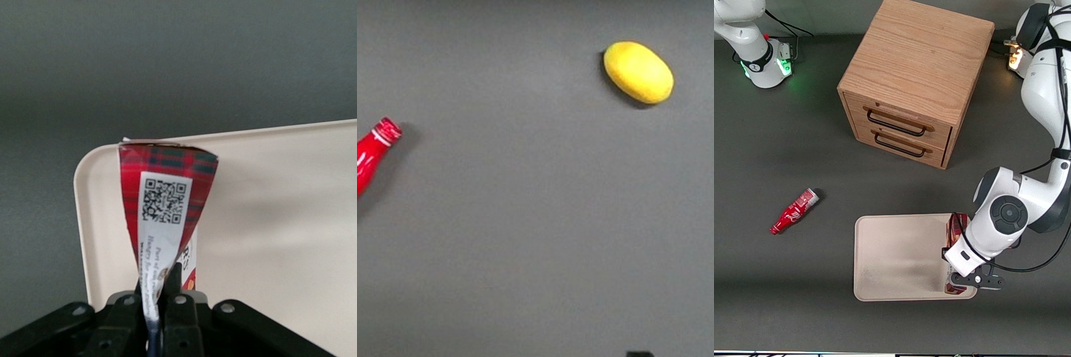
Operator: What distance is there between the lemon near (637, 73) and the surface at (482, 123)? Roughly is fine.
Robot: They're about 0.17 metres apart.
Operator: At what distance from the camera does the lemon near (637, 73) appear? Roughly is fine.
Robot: 0.55 metres.
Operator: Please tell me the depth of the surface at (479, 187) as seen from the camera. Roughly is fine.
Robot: About 0.59 metres.
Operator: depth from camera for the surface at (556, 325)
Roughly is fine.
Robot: It's roughly 0.62 metres from the lens.
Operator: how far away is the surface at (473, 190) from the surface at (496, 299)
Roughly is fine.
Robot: roughly 0.13 metres
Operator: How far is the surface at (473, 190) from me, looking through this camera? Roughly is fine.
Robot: 0.59 metres from the camera.
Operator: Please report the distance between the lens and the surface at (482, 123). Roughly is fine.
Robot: I'd estimate 0.58 metres.
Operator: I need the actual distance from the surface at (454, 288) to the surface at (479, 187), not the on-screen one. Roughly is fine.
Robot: Straight line: 0.12 metres.
